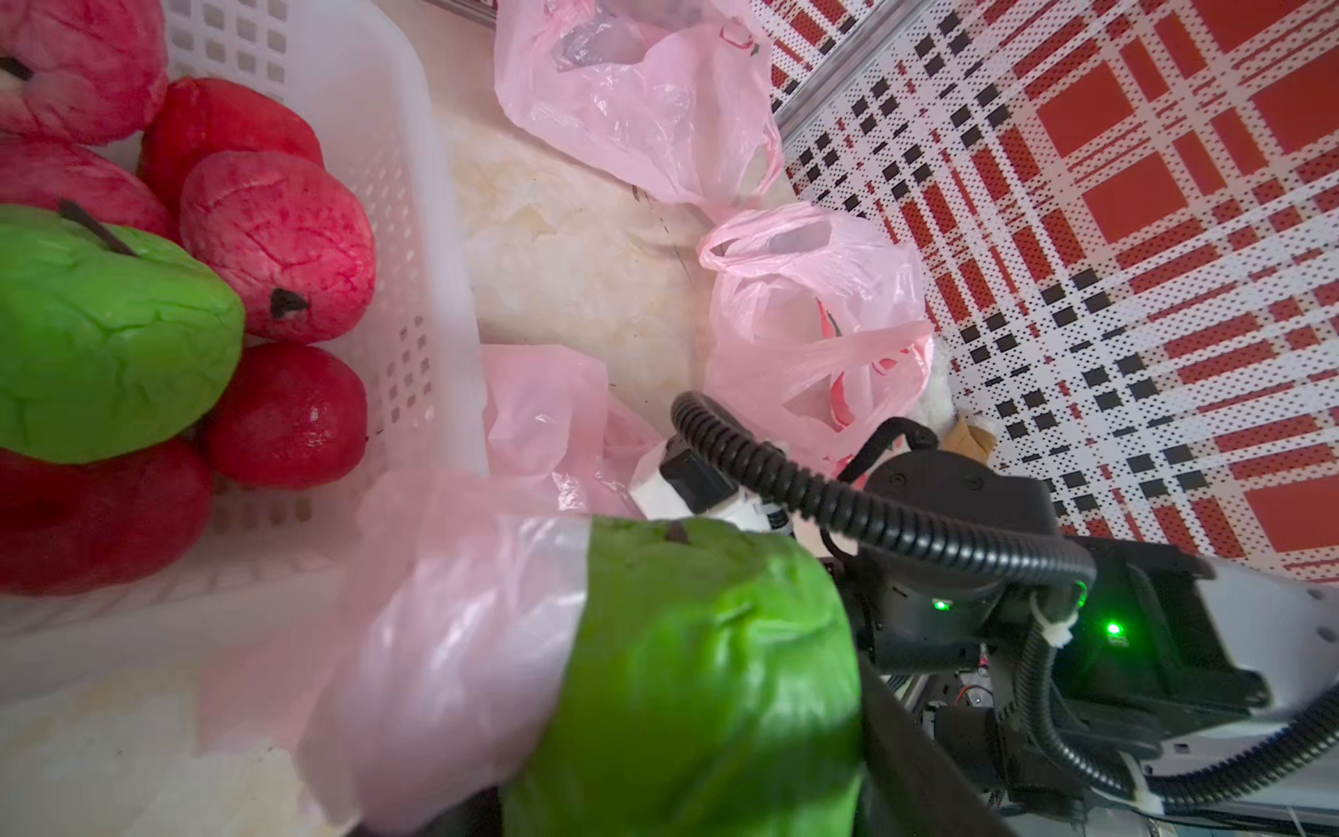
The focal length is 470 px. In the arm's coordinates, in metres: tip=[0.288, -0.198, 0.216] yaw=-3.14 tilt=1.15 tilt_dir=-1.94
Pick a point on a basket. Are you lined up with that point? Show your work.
Basket: pixel (412, 240)
Where the gripper would land, going straight down: (672, 678)
Error right in the image ~ -0.069 m
Error up in the image ~ 0.168 m
Image right, in the arm's axes = (cos(yaw), sin(yaw)) = (cos(-3.14), sin(-3.14)) = (-1.000, -0.002)
Image up, in the arm's axes = (-sin(yaw), cos(yaw)) = (0.002, -1.000)
Move = error right * image right + error up * image up = -0.069 * (-1.000, -0.002) + 0.168 * (0.002, -1.000) = (0.069, -0.168) m
Goal = tip + move = (0.288, -0.198) + (0.069, -0.168) = (0.357, -0.366) m
Length of the move = sqrt(0.069**2 + (-0.168)**2) = 0.182 m
Lined up (within 0.02 m)? 0.182 >= 0.02, so no
